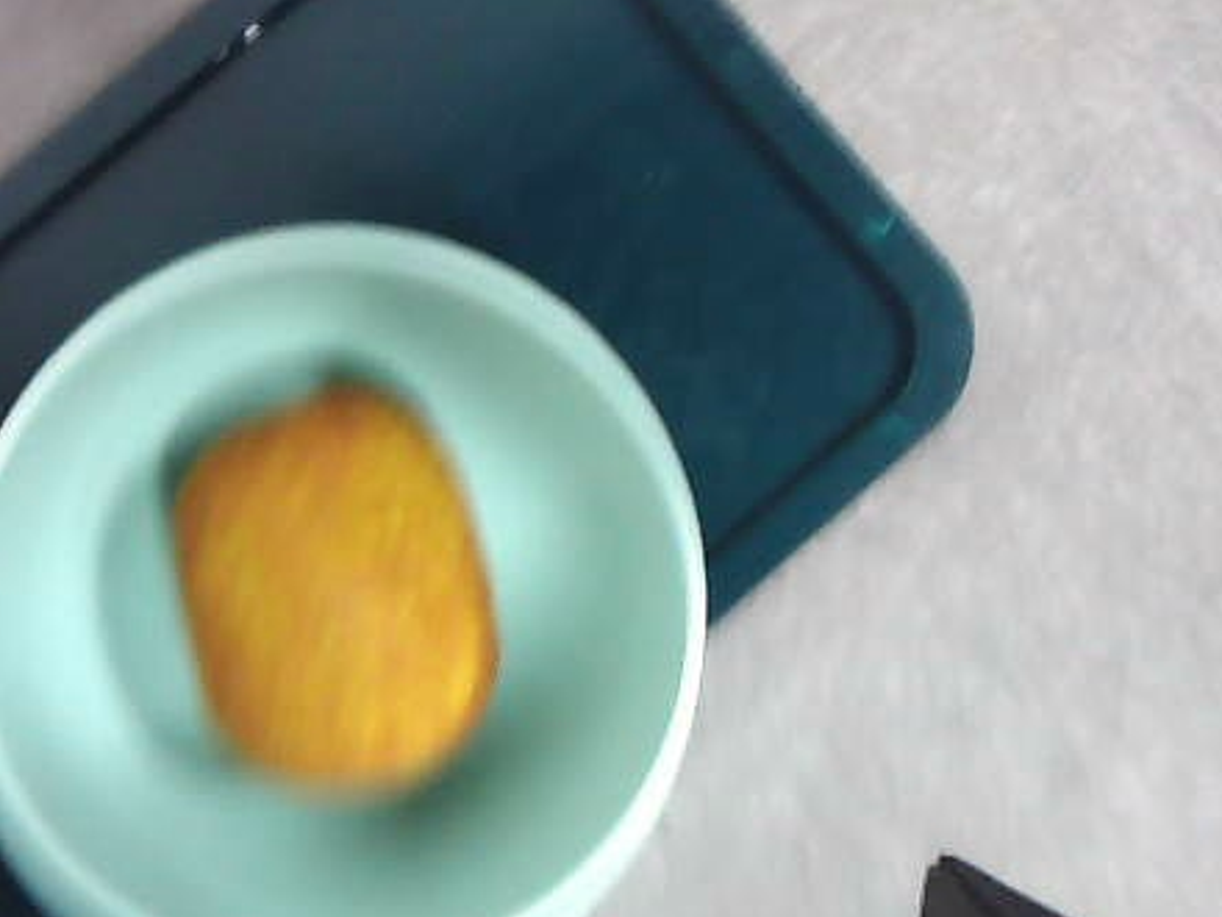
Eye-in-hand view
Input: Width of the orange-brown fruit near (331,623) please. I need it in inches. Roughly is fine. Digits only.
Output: 2
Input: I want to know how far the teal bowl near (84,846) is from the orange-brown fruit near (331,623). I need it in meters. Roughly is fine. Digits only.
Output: 0.06
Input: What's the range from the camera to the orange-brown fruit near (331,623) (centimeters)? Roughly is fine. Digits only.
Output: 21
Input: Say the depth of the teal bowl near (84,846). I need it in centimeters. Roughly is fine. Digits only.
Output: 21
